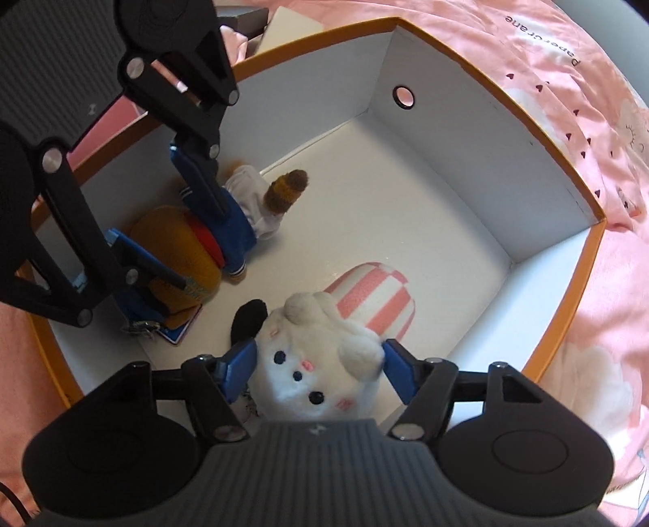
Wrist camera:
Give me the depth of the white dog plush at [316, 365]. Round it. Roughly 5 inches.
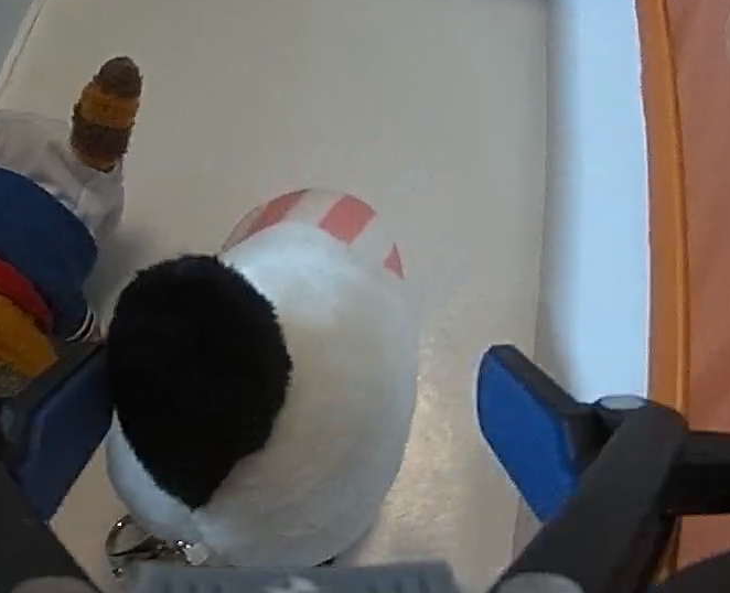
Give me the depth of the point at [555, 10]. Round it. Roughly 12 inches.
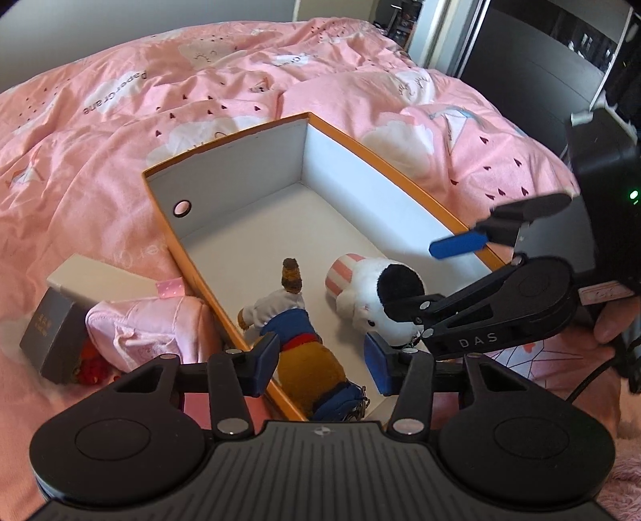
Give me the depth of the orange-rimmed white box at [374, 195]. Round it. Roughly 13 inches.
